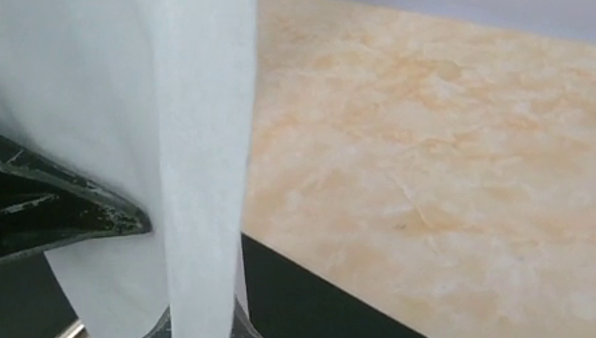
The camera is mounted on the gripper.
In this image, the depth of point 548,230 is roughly 0.420m.
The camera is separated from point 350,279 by 0.425m.
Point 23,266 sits 0.520m from the camera.
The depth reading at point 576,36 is 0.586m.
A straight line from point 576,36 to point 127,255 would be 0.502m long.
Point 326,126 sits 0.570m from the camera.
